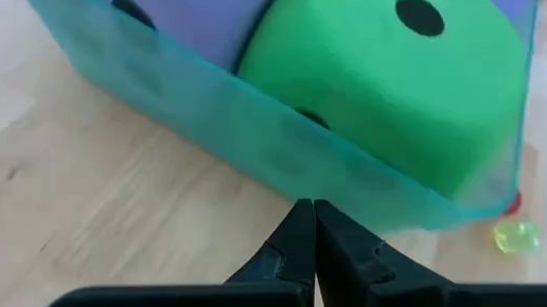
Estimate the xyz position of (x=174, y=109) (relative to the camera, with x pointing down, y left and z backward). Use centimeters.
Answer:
(-1.7, 3.8, -13.3)

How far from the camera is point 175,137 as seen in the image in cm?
15.4

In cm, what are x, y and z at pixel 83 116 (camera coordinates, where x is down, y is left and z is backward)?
(-1.6, 8.2, -14.8)

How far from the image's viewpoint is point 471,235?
166 millimetres

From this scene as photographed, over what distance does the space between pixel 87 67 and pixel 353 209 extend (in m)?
0.121

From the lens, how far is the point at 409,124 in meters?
0.094

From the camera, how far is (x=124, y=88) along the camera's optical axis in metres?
0.141

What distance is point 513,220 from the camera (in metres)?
0.172

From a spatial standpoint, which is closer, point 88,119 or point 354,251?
point 354,251

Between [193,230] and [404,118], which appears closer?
[404,118]

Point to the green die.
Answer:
(404, 84)

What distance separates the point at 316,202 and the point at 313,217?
14 mm

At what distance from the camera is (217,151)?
147mm

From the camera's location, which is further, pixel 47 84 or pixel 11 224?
pixel 47 84

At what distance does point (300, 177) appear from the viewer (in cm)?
12.7

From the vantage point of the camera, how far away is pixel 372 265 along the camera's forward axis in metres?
0.065

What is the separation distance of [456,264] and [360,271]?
0.121 metres

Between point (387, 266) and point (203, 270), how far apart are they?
0.286ft
